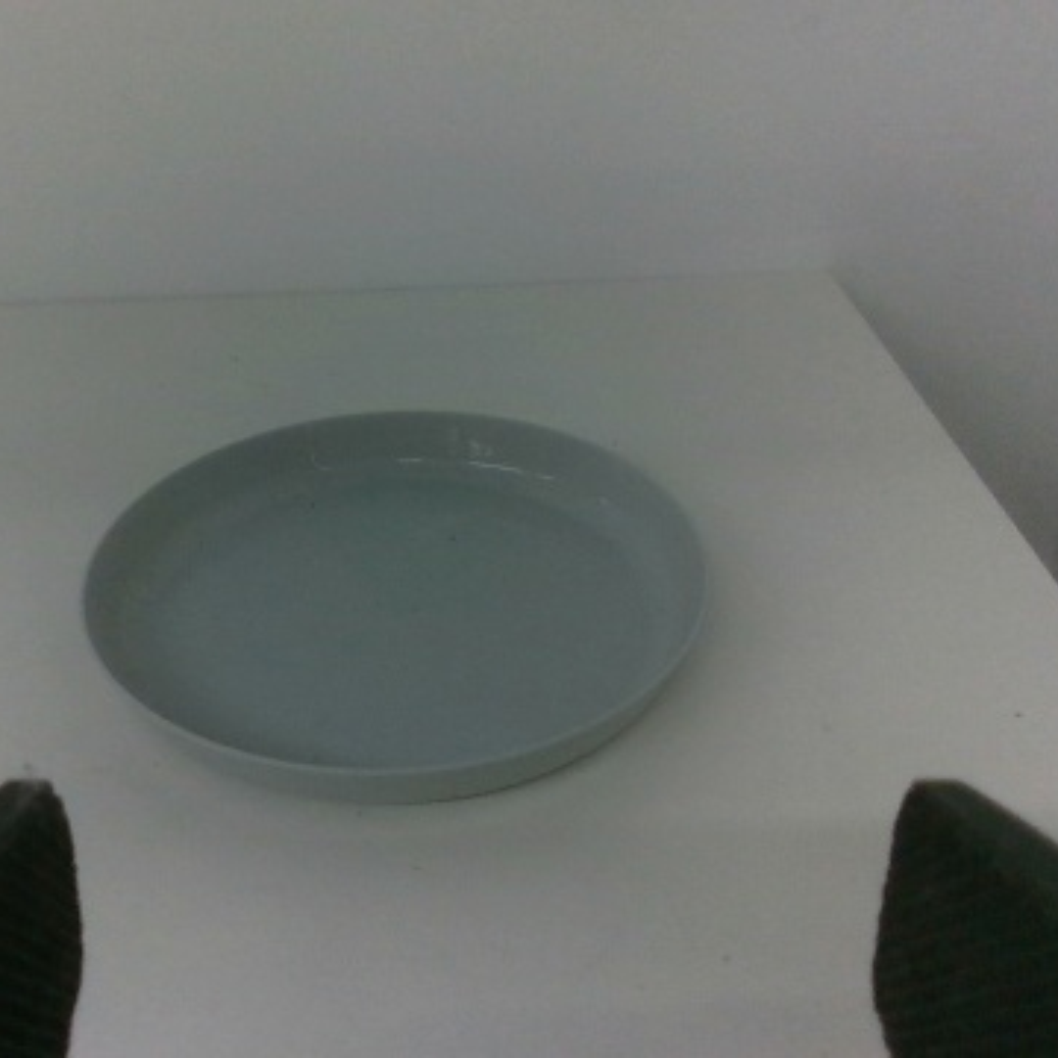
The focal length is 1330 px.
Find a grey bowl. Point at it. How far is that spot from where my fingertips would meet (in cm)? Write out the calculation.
Where the fingertips would meet: pixel (483, 880), depth ≈ 11.9 cm
Grey bowl: pixel (395, 598), depth ≈ 40.7 cm
Forward = object depth - fingertip depth = 40.7 - 11.9 = 28.8 cm
Right of the fingertips ≈ -1.1 cm
Down from the fingertips ≈ -0.9 cm
Total distance = √(forward² + right² + down²) = √(28.8² + (-1.1)² + (-0.9)²) = 28.8 cm
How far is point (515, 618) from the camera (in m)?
0.398
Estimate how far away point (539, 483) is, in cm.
45.4
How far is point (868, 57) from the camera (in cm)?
57.5
